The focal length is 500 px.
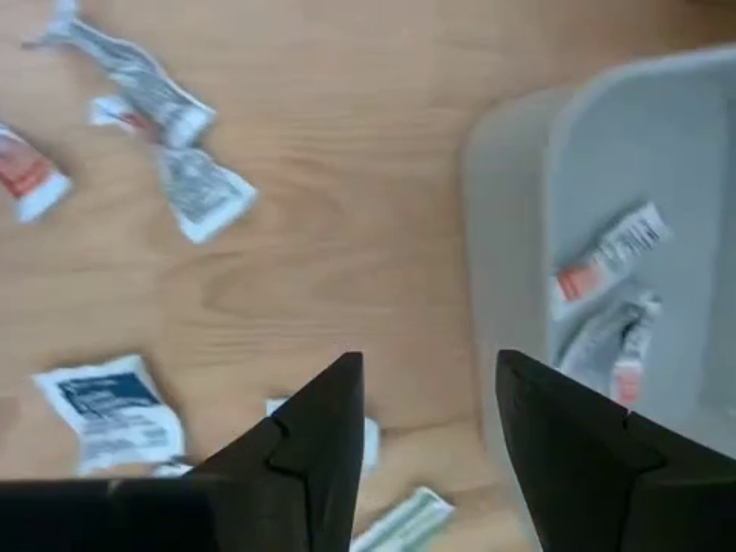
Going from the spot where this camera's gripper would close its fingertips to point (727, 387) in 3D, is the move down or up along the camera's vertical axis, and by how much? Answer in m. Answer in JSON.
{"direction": "down", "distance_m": 0.035}

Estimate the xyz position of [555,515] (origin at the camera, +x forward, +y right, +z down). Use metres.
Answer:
(0.078, 0.030, 0.038)

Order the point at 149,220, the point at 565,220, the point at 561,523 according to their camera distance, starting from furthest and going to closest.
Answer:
1. the point at 565,220
2. the point at 149,220
3. the point at 561,523

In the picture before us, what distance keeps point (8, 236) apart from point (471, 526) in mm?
248

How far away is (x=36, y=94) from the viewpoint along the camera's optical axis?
163 millimetres

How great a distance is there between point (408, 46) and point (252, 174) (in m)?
0.07

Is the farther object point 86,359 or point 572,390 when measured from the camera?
point 86,359

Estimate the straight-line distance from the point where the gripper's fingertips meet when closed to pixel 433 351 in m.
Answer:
0.12

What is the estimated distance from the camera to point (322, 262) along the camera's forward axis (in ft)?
0.66

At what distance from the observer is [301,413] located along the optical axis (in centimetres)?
7.6

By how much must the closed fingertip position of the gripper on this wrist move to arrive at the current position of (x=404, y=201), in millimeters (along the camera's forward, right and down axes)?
(89, 1, -50)

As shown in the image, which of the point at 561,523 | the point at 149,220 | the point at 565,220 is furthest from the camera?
the point at 565,220

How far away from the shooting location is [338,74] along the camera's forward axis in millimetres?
178

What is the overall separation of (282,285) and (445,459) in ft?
0.40

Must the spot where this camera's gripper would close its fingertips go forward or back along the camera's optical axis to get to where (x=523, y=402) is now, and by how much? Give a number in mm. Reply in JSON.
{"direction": "back", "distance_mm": 20}

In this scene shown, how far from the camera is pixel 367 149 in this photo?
189mm

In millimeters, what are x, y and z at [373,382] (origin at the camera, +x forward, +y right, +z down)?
(221, 2, 48)

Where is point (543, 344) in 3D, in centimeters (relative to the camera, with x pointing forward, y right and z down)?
(14.0, 5.0, 1.9)

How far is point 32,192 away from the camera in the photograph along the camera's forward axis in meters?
0.17

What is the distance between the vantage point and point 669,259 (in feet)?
0.75

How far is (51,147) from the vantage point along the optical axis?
0.554 ft

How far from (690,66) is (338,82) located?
110 mm

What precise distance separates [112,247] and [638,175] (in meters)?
0.21

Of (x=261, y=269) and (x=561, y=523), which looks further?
(x=261, y=269)

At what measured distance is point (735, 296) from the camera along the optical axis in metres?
0.23

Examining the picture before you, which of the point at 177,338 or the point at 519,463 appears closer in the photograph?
the point at 519,463

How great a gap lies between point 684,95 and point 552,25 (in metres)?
0.07
